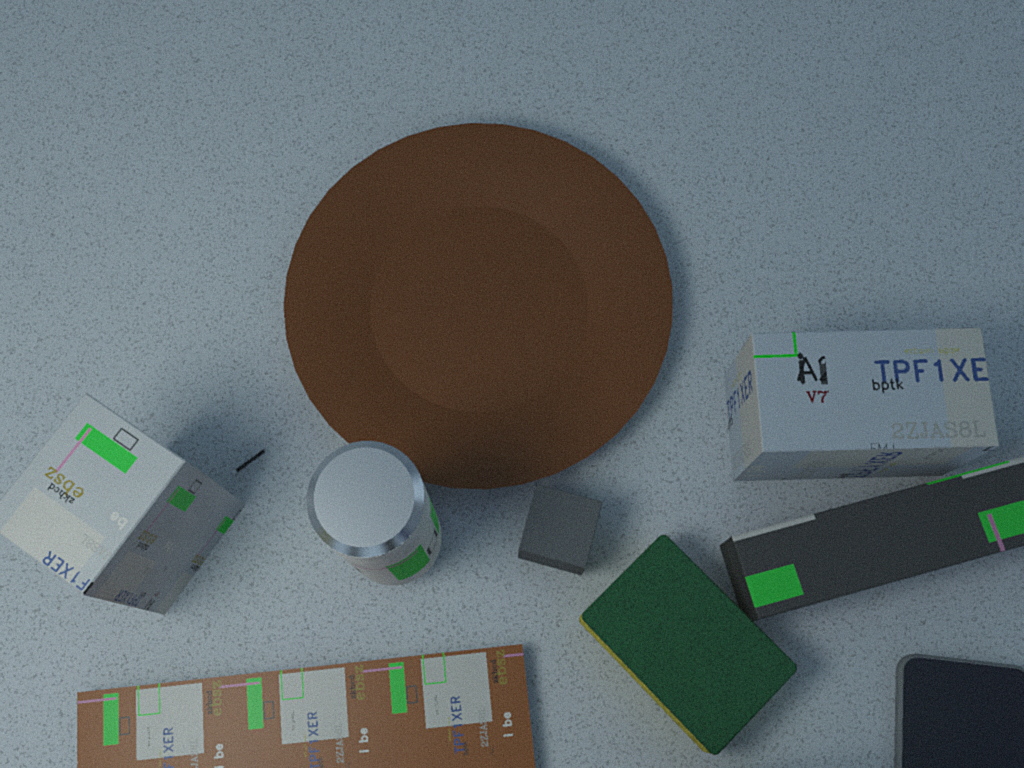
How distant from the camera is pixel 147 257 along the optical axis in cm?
66.8

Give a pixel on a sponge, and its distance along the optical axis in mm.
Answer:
(688, 645), 575 mm

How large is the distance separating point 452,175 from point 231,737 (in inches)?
13.55

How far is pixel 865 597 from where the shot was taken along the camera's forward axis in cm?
61.2

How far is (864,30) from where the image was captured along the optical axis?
71.1 cm

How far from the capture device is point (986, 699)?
0.59 metres

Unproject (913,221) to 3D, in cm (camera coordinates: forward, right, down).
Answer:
(67.4, 24.5, -9.9)

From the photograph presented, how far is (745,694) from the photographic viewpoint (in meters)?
0.57

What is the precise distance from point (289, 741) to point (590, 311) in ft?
0.96

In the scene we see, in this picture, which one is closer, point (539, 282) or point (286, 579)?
point (286, 579)

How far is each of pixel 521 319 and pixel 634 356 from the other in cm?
7.1

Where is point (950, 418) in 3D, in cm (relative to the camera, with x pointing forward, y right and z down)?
(55.8, 22.2, 1.7)

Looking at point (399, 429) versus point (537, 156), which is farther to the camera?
point (537, 156)

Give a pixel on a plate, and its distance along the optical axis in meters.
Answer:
(479, 304), 0.655 meters

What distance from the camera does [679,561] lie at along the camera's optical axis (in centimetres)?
58.7

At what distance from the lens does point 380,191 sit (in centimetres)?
66.5

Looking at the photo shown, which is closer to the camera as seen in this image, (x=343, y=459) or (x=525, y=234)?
(x=343, y=459)

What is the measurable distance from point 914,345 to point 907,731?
20.5 cm

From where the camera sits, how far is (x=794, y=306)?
659 mm
